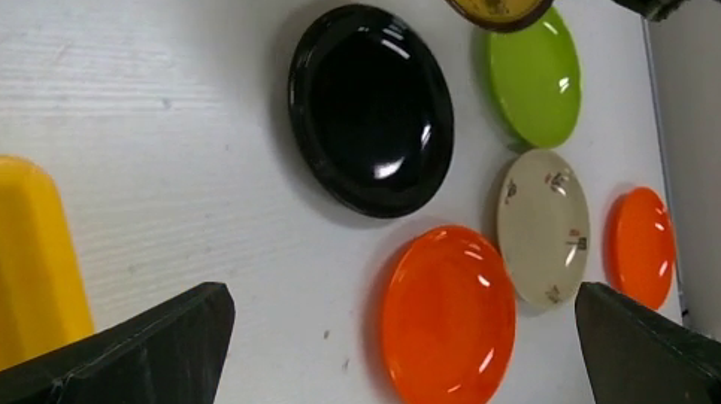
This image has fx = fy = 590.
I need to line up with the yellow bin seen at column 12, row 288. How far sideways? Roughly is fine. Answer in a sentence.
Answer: That's 7 inches left.
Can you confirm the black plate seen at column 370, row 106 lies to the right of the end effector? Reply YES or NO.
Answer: NO
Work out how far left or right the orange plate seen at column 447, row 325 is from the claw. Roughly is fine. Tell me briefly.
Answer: About 1 inch right, I think.
